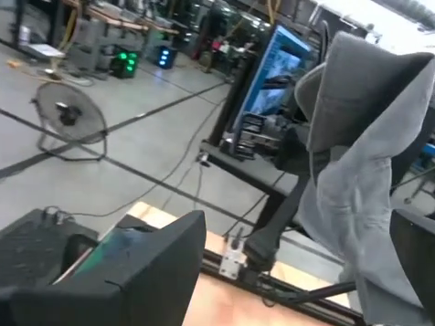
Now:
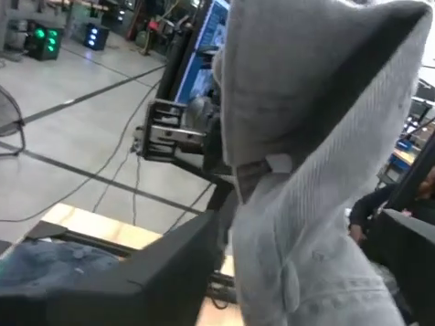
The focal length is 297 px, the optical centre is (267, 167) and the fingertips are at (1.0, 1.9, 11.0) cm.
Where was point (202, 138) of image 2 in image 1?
[277, 142]
